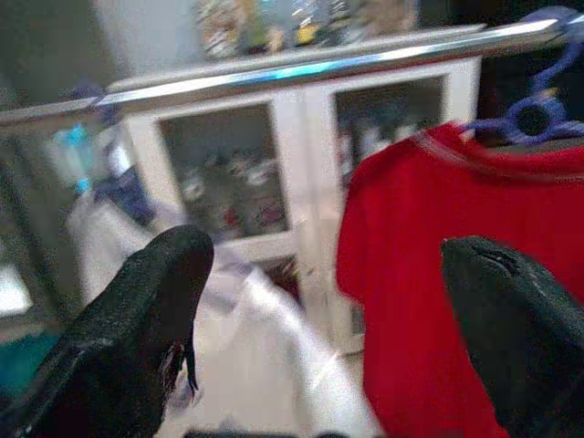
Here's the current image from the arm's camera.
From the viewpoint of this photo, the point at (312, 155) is 82.2 cm away.
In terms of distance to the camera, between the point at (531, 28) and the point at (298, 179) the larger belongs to the point at (298, 179).
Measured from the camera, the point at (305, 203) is 87.5 cm away.
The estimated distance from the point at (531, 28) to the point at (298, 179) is 57.5 cm.
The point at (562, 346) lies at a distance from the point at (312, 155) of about 77.7 cm.
